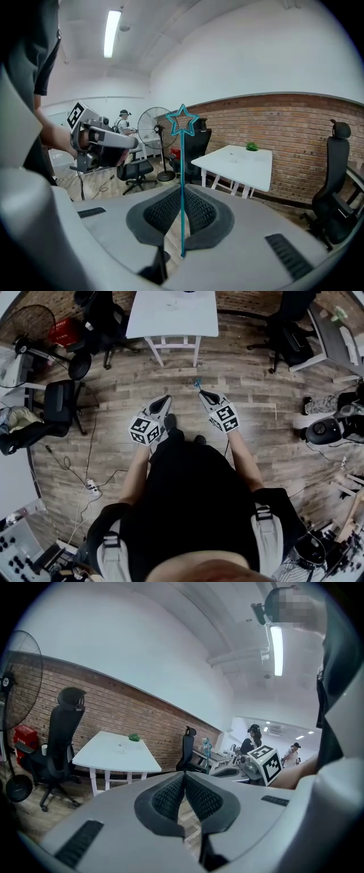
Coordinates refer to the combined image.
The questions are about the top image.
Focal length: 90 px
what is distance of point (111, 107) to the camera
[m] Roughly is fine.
2.1 metres.
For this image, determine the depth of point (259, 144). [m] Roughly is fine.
0.9 metres.
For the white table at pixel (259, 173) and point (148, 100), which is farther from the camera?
Point (148, 100).
